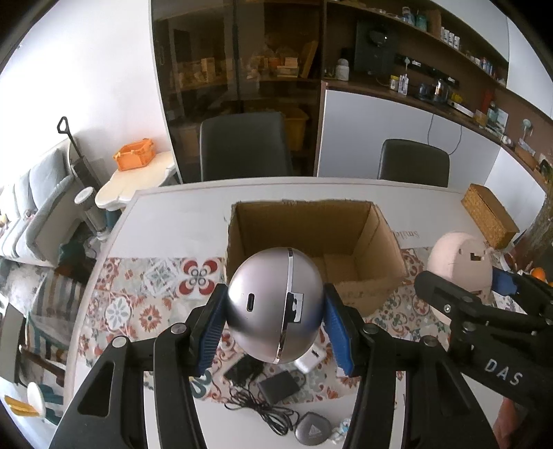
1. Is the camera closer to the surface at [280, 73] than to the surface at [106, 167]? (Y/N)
Y.
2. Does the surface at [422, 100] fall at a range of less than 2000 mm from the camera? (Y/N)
Y.
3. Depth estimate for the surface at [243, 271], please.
Around 105 mm.
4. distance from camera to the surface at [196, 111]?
Close to 1001 mm.
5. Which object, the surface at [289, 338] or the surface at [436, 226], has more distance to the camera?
The surface at [436, 226] is deeper.
